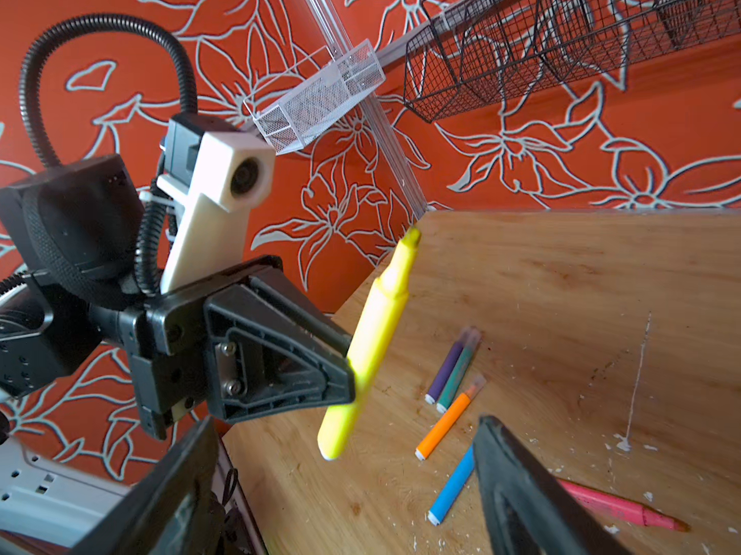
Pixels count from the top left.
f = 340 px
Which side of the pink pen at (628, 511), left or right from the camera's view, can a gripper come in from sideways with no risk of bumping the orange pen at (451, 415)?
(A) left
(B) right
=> (B) right
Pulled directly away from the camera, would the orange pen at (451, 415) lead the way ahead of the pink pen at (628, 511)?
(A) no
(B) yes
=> (B) yes
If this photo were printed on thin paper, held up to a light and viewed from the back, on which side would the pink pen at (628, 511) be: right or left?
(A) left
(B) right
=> (A) left
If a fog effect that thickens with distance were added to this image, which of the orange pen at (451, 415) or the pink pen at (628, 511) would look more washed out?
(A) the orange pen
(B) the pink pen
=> (A) the orange pen
